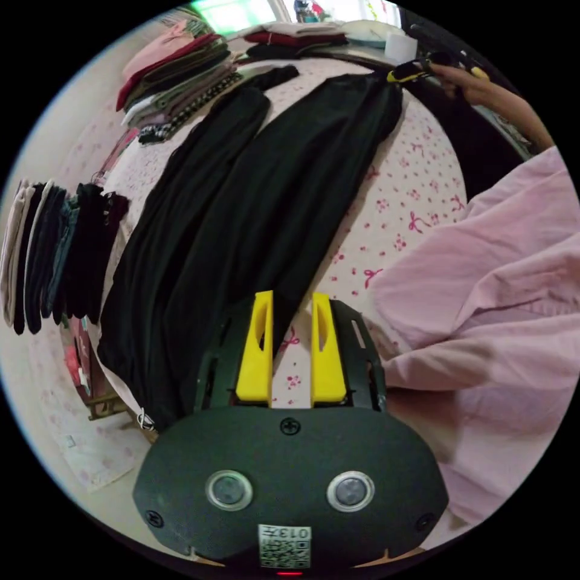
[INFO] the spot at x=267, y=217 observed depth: 205 mm
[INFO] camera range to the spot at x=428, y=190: 172 mm
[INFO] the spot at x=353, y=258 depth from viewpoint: 190 mm
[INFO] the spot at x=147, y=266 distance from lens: 242 mm
